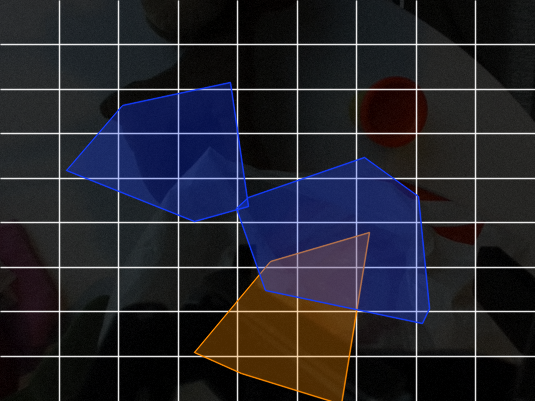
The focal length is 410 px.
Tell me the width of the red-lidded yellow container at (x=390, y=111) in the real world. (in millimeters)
My estimate is 53 mm.
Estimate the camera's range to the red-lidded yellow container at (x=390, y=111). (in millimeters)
Around 310 mm.
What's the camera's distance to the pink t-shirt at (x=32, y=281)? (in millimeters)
339 mm from the camera.
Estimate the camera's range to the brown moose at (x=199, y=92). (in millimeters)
Close to 275 mm.
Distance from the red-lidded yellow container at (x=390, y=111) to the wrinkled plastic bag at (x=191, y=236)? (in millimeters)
Roughly 173 mm.
